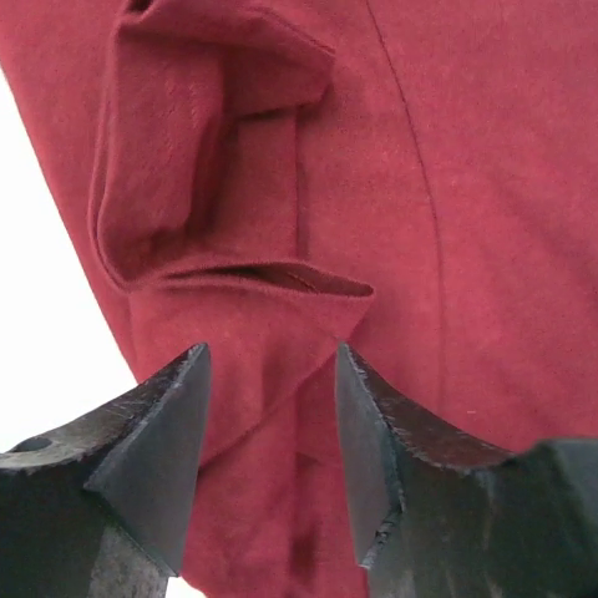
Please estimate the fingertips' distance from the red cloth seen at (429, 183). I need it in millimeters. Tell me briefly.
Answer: Approximately 88 millimeters.
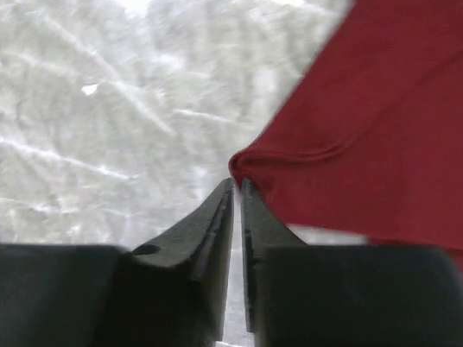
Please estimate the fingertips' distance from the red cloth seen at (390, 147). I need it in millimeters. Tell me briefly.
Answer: Approximately 106 millimeters.
